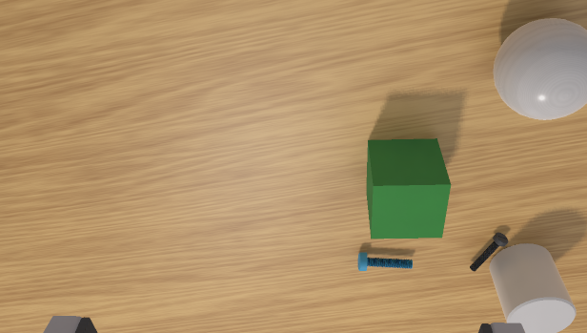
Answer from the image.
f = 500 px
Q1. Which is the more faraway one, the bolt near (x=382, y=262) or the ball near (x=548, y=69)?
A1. The bolt

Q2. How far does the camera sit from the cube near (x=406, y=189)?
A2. 12.4 inches

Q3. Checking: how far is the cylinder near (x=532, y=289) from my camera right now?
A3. 14.8 inches

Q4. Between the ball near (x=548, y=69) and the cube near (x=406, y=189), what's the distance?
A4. 4.2 inches

